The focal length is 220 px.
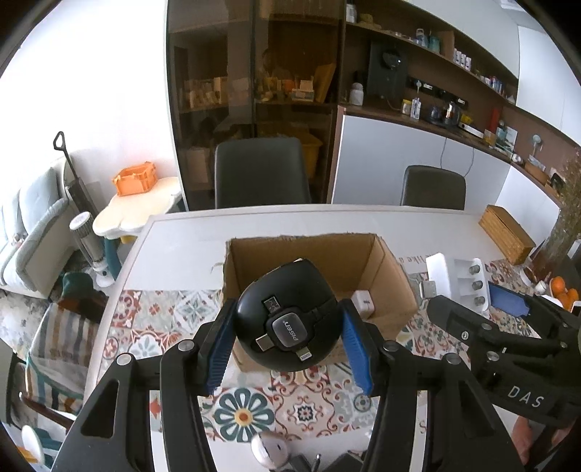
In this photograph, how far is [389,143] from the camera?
0.97 metres

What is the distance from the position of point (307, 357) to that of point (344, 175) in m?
1.11

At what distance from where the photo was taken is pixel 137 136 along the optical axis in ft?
3.79

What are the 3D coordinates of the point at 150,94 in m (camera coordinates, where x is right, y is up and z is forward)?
(-0.903, 0.994, 0.994)

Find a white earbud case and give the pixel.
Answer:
(271, 447)

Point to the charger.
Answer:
(461, 287)

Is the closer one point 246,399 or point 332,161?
point 246,399

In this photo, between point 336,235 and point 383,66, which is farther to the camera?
point 383,66

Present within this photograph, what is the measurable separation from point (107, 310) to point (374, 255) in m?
0.55

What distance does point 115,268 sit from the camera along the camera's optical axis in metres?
1.17

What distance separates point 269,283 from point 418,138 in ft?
4.09

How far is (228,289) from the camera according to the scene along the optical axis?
0.881ft

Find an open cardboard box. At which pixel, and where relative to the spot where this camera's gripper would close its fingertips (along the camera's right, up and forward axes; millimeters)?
(381,269), offset (144, 0, 191)

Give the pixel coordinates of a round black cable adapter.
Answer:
(289,327)

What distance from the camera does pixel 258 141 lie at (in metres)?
0.84

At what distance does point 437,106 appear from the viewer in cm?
100.2

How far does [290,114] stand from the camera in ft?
3.40

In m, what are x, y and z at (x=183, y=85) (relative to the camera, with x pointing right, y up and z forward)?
(-0.526, 0.811, 0.816)

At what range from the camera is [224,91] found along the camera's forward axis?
2.882ft

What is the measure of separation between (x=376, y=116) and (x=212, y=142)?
33.73 inches

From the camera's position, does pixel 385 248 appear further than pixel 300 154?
No
